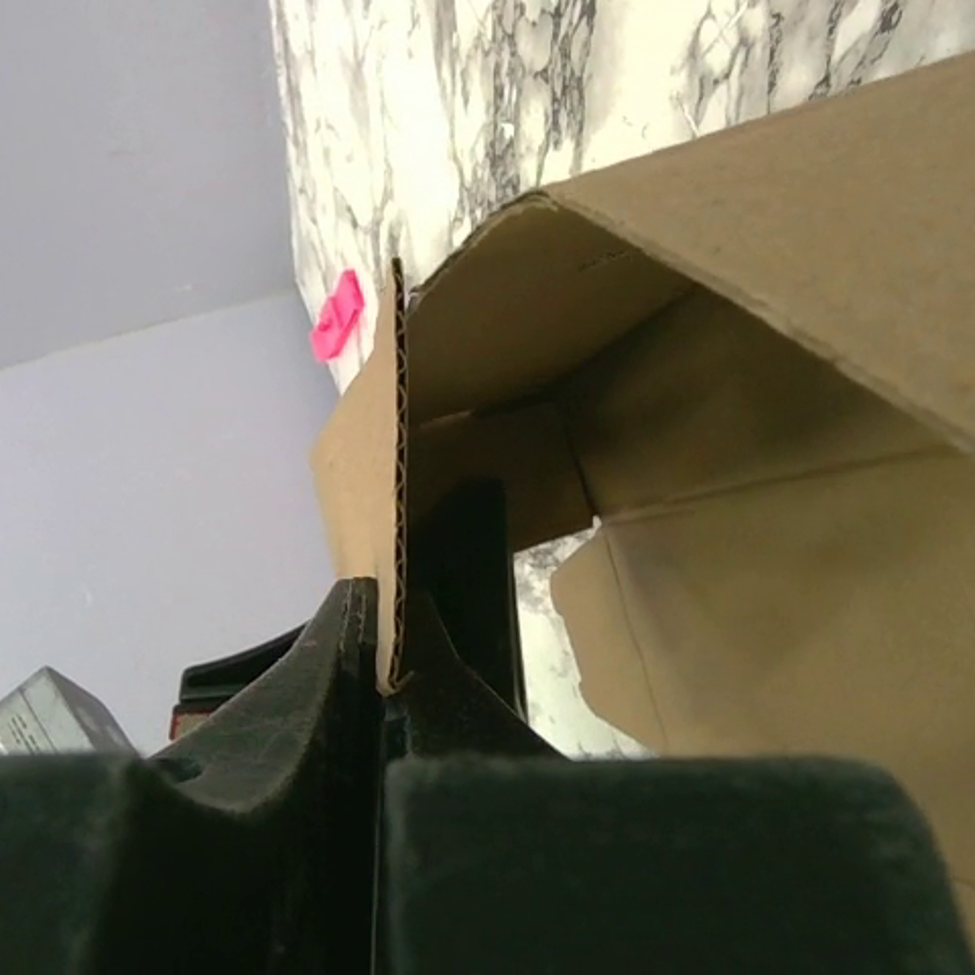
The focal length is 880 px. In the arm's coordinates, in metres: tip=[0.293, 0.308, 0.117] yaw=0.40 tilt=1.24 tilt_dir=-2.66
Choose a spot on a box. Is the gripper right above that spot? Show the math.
Box: pixel (927, 604)
Where the gripper would land: (894, 448)
Offset right in the image ~ 0.024 m
Offset up in the image ~ -0.020 m
Image right, in the arm's axes = (cos(yaw), sin(yaw)) = (cos(0.40), sin(0.40)) = (0.921, 0.389)
Image up, in the arm's axes = (-sin(yaw), cos(yaw)) = (-0.389, 0.921)
Move = offset right * image right + offset up * image up = 0.024 * (0.921, 0.389) + (-0.020) * (-0.389, 0.921) = (0.030, -0.009) m
New position = tip + move = (0.293, 0.308) + (0.030, -0.009) = (0.323, 0.299) m
Length of the move = sqrt(0.030**2 + (-0.009)**2) = 0.031 m
Lined up (within 0.02 m)? 0.031 >= 0.02, so no
